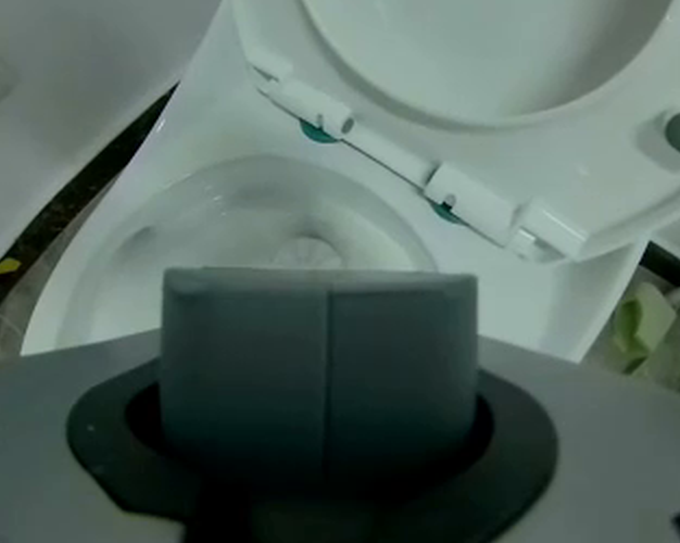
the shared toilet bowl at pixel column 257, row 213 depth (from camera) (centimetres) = 36
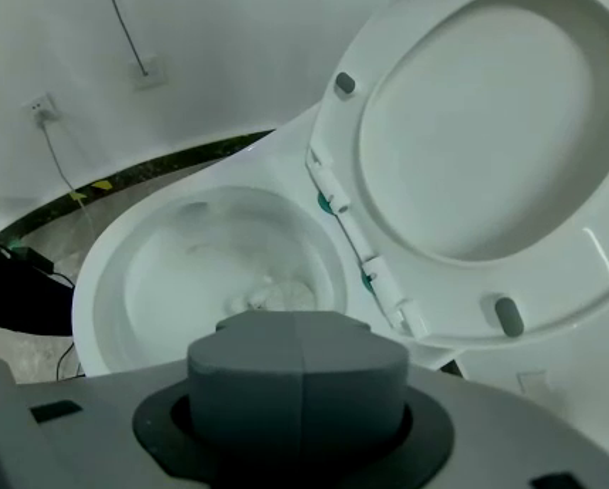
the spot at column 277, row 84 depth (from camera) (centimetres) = 70
